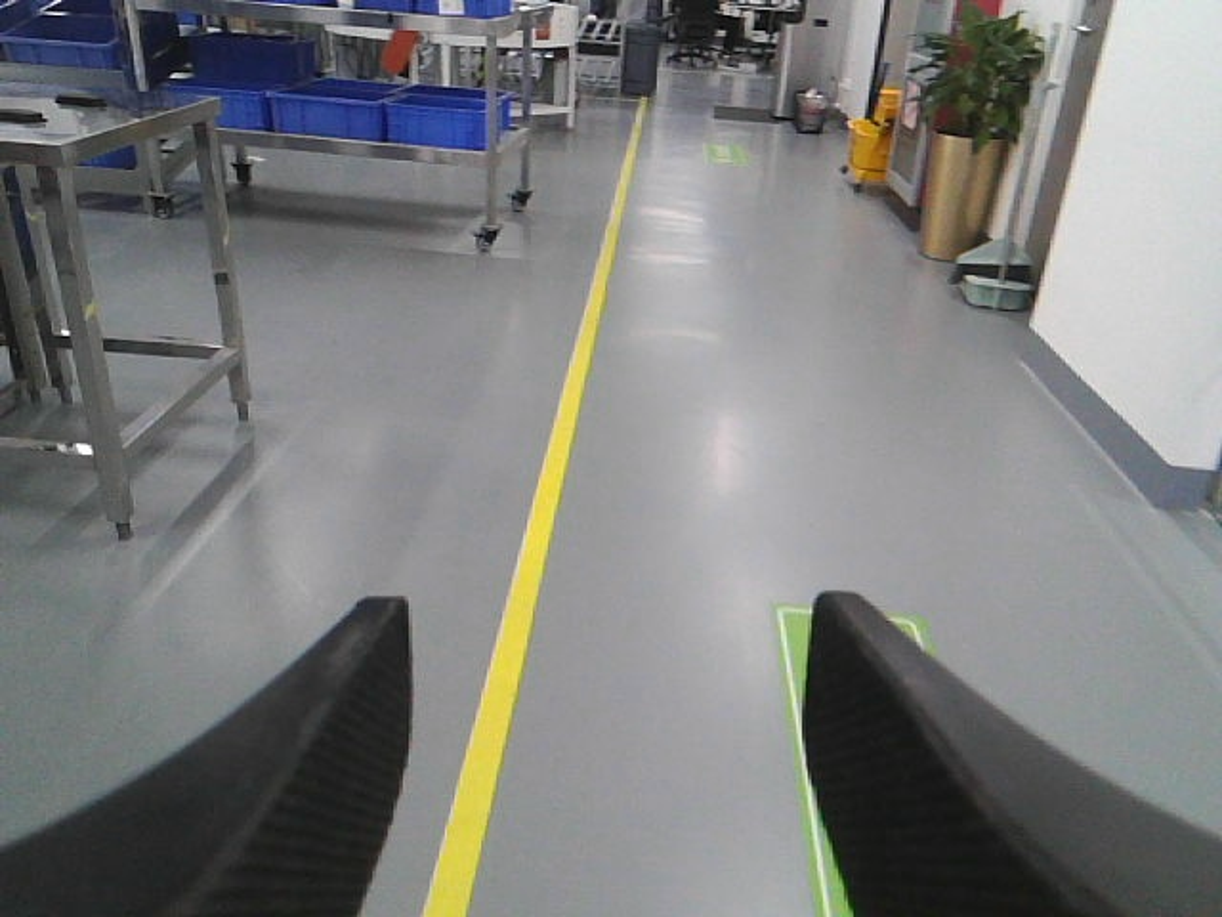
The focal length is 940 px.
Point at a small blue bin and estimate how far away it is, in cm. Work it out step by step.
Position in the image: (325, 106)
Edge pixels: (271, 102), (385, 112)
Size in pixels = sqrt((385 - 271)^2 + (112 - 102)^2) = 114 px
Actual size: about 48.3 cm
Depth = focal length * actual size / size in pixels = 940 * 48.3 / 114 = 398.3 cm
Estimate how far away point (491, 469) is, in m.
2.32
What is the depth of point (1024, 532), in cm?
223.4
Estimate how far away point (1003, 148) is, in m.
4.14
